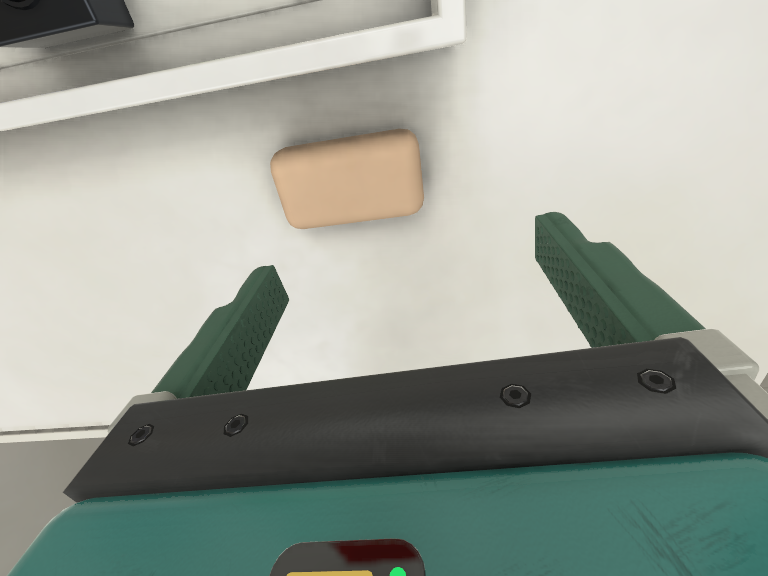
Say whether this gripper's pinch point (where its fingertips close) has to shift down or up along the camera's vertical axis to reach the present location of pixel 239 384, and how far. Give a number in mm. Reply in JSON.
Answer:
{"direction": "down", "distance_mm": 44}

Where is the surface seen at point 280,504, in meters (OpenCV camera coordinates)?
(-0.015, 0.031, 0.050)

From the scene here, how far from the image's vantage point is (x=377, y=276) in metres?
0.27

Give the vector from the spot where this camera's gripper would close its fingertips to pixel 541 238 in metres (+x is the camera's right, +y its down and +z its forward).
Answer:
(0.052, -0.007, -0.020)

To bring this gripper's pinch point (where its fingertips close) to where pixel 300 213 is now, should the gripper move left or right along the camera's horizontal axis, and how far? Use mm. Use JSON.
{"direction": "left", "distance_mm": 59}

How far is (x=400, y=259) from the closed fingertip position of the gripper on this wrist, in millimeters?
112

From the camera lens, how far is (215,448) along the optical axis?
6.2 centimetres

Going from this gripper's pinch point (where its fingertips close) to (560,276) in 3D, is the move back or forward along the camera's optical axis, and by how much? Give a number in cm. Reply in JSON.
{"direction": "back", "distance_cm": 3.5}

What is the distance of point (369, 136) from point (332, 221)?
0.06m

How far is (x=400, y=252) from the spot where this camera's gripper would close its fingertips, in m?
0.11

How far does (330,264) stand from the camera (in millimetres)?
269

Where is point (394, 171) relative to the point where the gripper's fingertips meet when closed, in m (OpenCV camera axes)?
(-0.001, -0.055, 0.048)

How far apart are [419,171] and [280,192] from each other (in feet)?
0.28

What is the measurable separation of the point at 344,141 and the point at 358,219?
0.05 meters

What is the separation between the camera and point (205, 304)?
29.7cm

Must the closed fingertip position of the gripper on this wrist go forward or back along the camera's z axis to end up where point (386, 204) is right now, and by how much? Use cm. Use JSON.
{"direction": "forward", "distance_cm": 5.9}

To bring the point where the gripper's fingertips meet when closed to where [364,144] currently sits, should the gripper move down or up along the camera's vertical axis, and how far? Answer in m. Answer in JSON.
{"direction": "up", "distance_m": 0.069}

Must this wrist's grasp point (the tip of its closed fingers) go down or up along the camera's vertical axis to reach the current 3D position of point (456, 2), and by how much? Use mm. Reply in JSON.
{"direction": "up", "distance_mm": 108}

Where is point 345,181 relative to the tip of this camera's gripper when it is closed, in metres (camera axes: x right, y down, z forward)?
(-0.030, -0.051, 0.053)

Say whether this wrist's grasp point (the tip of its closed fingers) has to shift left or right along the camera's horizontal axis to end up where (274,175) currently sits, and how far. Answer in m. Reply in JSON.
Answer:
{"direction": "left", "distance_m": 0.072}
